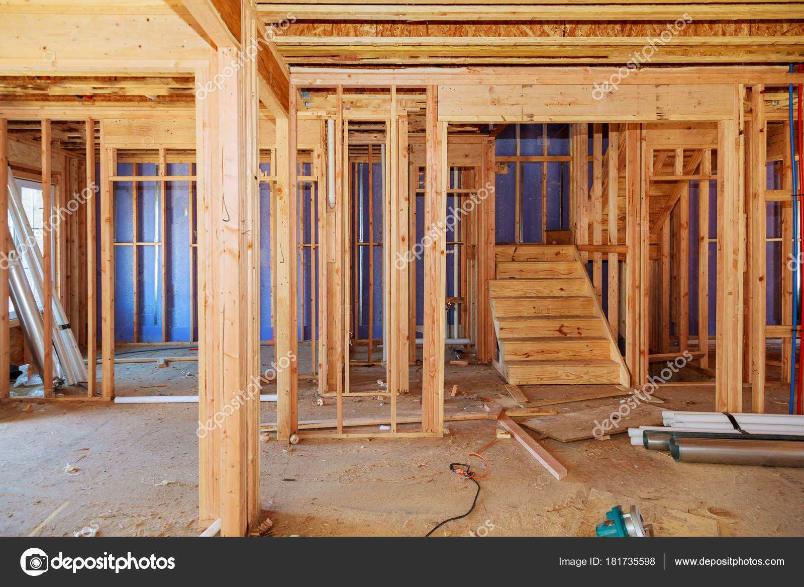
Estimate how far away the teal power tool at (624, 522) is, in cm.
251.6
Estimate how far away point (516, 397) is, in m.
5.336
